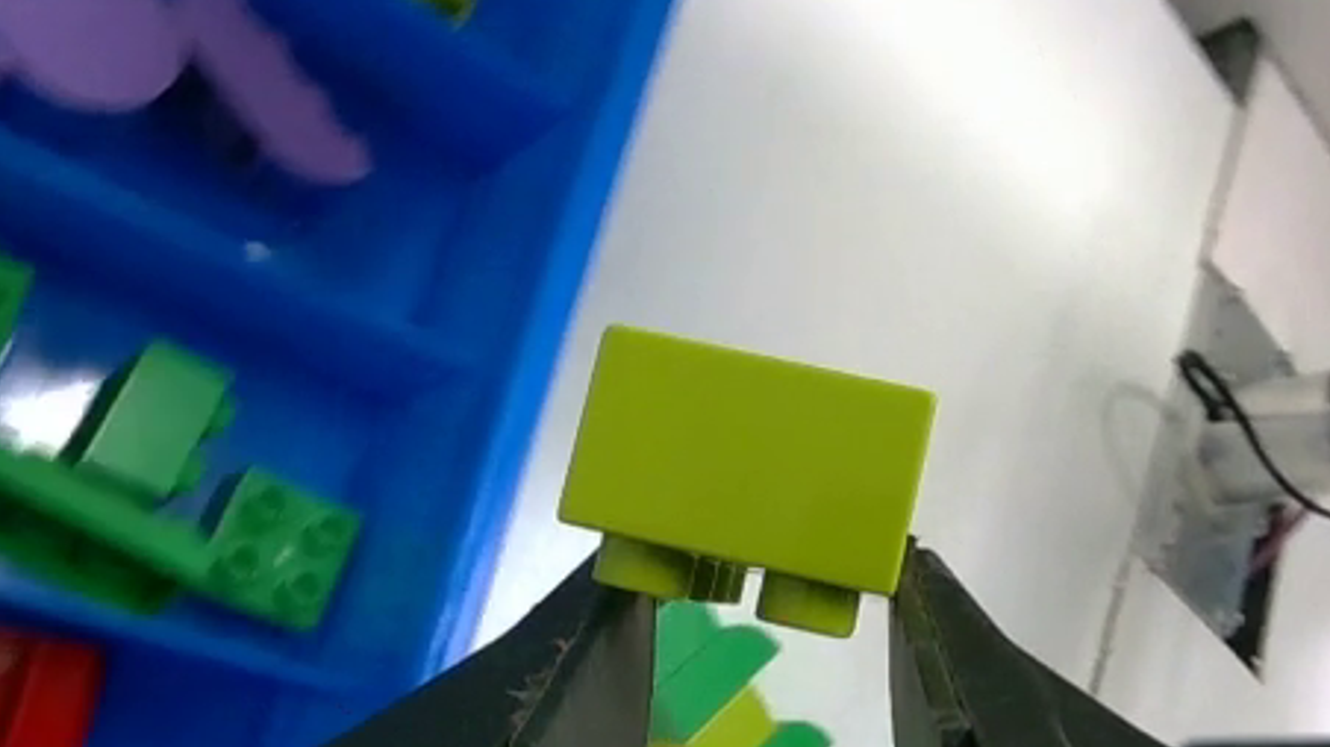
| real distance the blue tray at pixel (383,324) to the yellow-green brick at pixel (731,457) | 8 in. |
